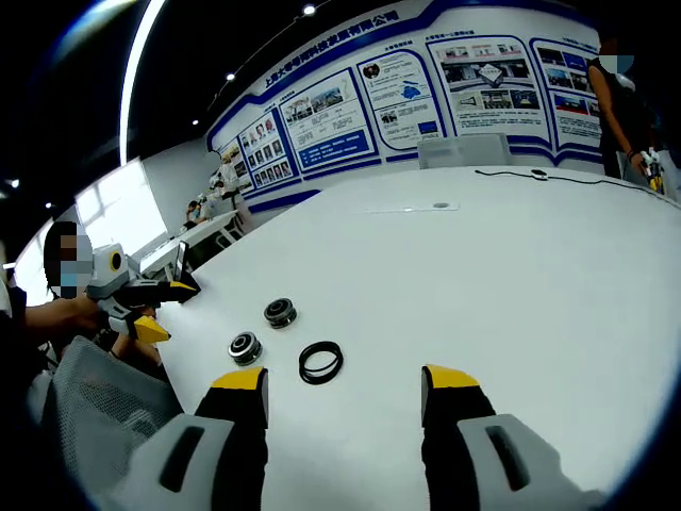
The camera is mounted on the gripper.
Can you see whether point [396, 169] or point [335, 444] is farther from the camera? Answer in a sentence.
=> As for point [396, 169] and point [335, 444], the farther away is point [396, 169].
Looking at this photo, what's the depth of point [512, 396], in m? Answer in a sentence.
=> The distance from the camera to point [512, 396] comes out to 0.114 m.
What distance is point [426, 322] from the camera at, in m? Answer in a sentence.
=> The camera sees point [426, 322] at a depth of 0.217 m.
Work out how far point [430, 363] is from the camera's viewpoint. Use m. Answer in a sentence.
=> The estimated depth of point [430, 363] from the camera is 0.173 m.
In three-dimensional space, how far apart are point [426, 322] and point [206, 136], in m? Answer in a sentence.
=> The actual distance between point [426, 322] and point [206, 136] is close to 4.976 m.
